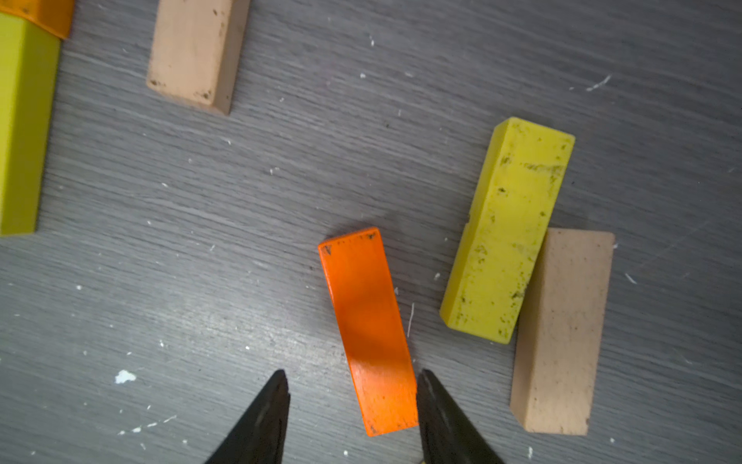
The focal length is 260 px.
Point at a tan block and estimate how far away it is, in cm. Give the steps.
Position in the image: (560, 323)
Edge pixels: (545, 433), (573, 229)
Span in pixels = √((573 - 545)² + (433 - 229)²) = 206 px
True span ≈ 8.9 cm
Distance from the camera = focal length · true span / span in pixels = 260 · 8.9 / 206 = 11.2 cm
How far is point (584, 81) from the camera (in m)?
0.121
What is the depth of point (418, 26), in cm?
12.0
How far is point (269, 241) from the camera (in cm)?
13.1
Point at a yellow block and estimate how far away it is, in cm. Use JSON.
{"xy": [529, 152], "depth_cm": 11.0}
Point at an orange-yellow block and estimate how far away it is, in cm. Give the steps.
Position in the image: (351, 255)
Edge pixels: (347, 235), (396, 430)
Span in pixels = √((396 - 347)² + (430 - 235)²) = 201 px
True span ≈ 8.8 cm
Distance from the camera = focal length · true span / span in pixels = 260 · 8.8 / 201 = 11.4 cm
